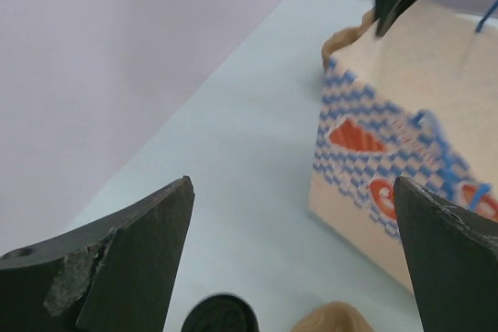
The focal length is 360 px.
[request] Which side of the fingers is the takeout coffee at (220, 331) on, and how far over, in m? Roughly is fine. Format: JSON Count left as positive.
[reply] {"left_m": 0.08}
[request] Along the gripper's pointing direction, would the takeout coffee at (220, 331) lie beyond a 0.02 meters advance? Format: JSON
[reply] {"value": false}
